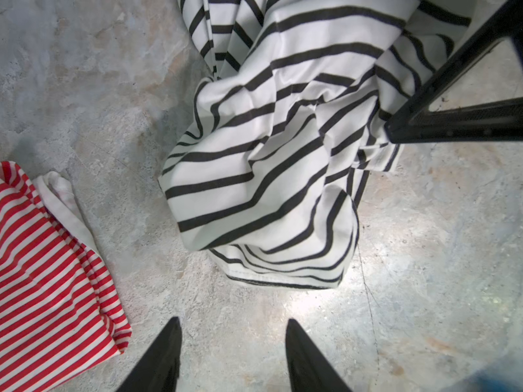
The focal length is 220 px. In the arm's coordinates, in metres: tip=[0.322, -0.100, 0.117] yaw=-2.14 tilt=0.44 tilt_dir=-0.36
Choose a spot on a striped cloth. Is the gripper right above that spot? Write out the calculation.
Striped cloth: at (24, 317)
Where the gripper would land: (242, 253)
Offset right in the picture: about -0.190 m
Offset up in the picture: about -0.048 m
Picture right, in the arm's axes = (cos(yaw), sin(yaw)) = (cos(-2.14), sin(-2.14)) = (-0.539, -0.842)
Picture up, in the arm's axes = (-sin(yaw), cos(yaw)) = (0.842, -0.539)
Move = offset right * picture right + offset up * picture up = -0.190 * (-0.539, -0.842) + (-0.048) * (0.842, -0.539) = (0.062, 0.186) m
Goal = tip + move = (0.322, -0.100) + (0.062, 0.186) = (0.384, 0.086) m
Length of the move = sqrt(0.062^2 + 0.186^2) = 0.196 m
Lined up (within 0.02 m)? 0.196 >= 0.02, so no
